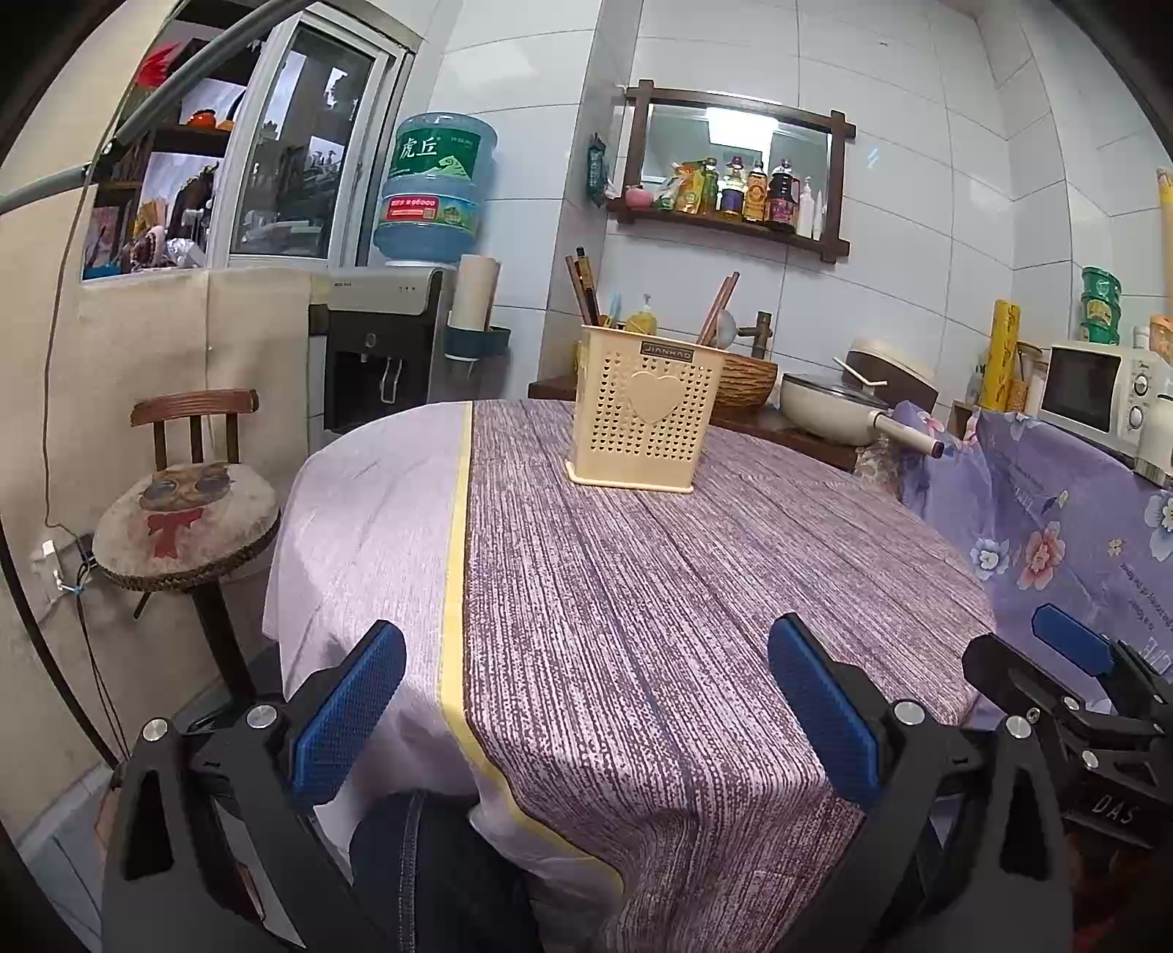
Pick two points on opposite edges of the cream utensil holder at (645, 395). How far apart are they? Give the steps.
Actual size ≈ 13.6 cm
Edge pixels: (575, 403), (708, 423)
Size in pixels = √((708 - 575)² + (423 - 403)²) = 134 px
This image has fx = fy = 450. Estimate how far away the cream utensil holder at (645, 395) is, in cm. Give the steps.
Distance = focal length × actual size / size in pixels = 450 × 13.6 / 134 = 45.7 cm
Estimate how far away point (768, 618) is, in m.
0.267
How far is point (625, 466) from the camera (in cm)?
44.9
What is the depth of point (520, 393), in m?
1.138
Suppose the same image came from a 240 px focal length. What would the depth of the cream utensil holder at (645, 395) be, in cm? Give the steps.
Distance = focal length × actual size / size in pixels = 240 × 13.6 / 134 = 24.4 cm
